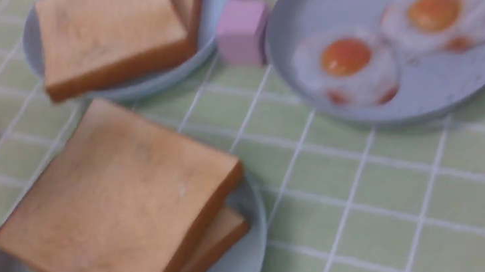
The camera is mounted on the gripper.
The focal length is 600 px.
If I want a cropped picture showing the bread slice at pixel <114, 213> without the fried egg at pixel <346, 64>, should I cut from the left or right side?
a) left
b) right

b

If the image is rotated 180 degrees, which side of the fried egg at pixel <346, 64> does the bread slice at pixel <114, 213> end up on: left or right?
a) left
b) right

b

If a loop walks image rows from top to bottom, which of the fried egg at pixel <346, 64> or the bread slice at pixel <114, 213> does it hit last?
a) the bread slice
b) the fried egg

a

